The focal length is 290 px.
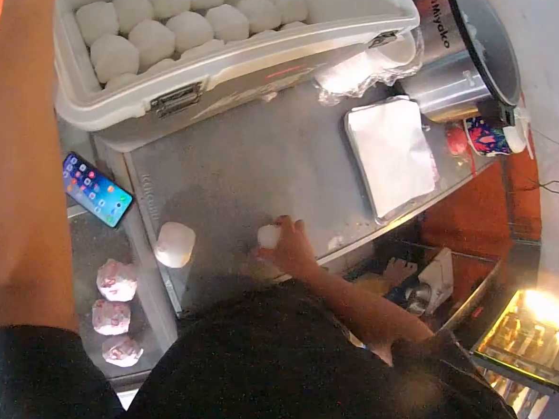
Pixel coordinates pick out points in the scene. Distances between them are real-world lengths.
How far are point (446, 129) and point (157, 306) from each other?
3.368 ft

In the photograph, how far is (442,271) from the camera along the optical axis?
1240 millimetres

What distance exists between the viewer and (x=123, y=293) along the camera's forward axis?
0.485 meters

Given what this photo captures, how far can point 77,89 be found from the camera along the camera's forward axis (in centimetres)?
18.4

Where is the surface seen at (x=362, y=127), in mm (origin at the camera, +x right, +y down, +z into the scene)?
(213, -196, 688)

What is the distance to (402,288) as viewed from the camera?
1.255 metres

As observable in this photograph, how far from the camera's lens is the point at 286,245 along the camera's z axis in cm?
58.5

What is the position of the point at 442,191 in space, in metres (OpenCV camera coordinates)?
(0.542, -0.046, 0.854)

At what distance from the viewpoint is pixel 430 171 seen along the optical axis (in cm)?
78.0

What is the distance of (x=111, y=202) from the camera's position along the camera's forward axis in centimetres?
48.0

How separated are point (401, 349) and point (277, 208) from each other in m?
0.387

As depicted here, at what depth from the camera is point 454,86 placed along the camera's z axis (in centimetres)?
69.0

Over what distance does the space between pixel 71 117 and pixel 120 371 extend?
2.031ft

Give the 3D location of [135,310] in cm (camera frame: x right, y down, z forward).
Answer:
(-29.1, 22.0, 53.3)

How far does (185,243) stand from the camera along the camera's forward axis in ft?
1.700
